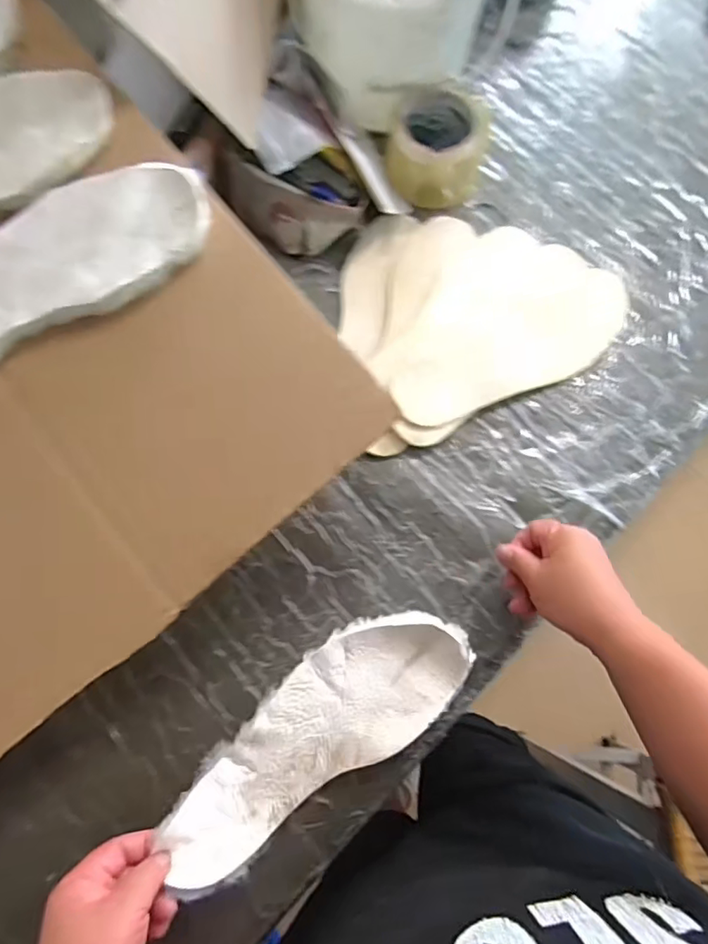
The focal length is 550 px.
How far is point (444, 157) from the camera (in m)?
0.536
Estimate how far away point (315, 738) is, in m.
0.421
